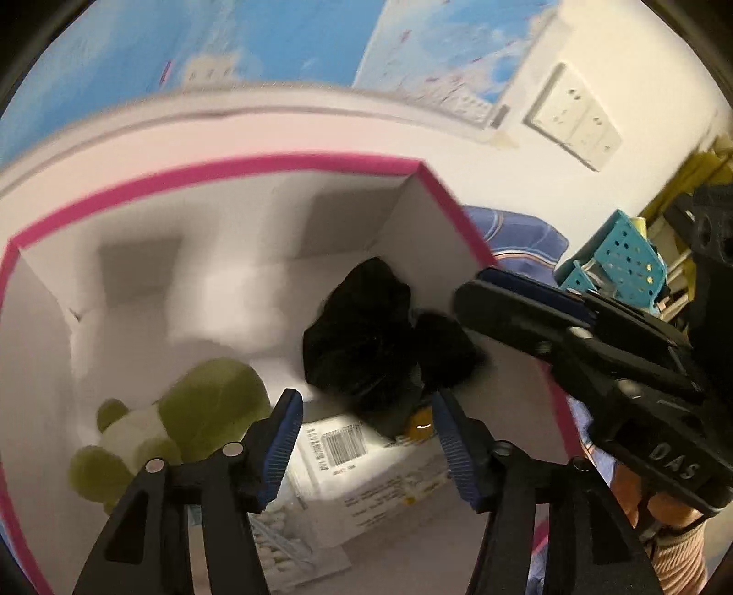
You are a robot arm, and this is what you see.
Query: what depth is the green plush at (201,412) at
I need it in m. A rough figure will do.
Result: 0.11 m.
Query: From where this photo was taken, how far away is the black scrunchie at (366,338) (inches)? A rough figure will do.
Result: 6 in.
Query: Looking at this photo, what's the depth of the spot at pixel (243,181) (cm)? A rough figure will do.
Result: 13 cm.
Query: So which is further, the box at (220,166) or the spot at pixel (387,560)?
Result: The spot at pixel (387,560).
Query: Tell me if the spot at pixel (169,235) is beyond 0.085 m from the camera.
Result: Yep.
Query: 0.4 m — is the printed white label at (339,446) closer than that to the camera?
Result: Yep.
